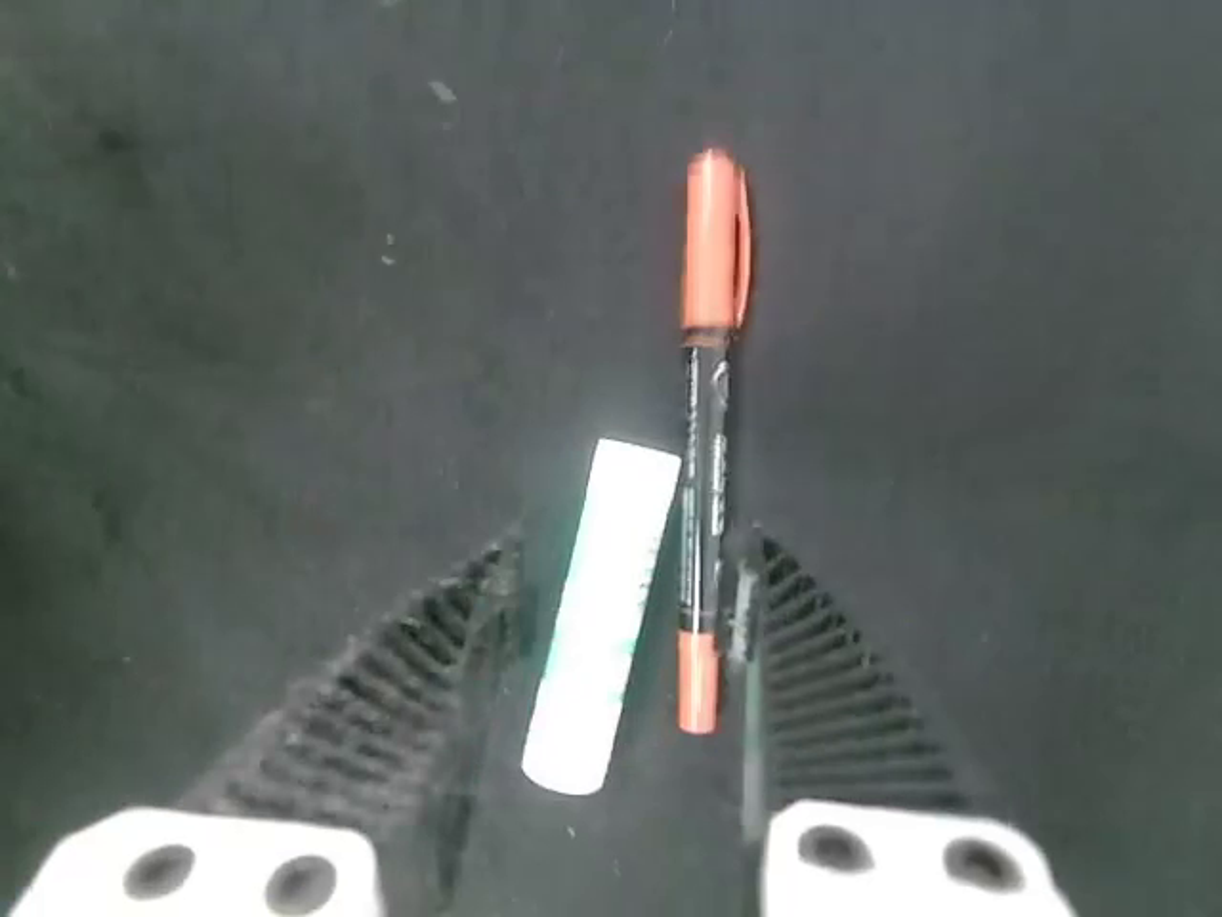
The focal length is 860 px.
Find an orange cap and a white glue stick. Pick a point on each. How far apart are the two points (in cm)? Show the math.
Orange cap: pixel (718, 218), depth ≈ 21.4 cm
White glue stick: pixel (631, 491), depth ≈ 20.5 cm
Gap in the image plane ≈ 7.1 cm
Depth gap = 21.4 - 20.5 = 0.9 cm
Distance = √(gap in the image plane² + depth gap²) = √(7.1² + 0.9²) = 7.2 cm
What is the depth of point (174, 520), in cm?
20.8
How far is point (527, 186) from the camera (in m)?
0.215
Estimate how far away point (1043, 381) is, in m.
0.229
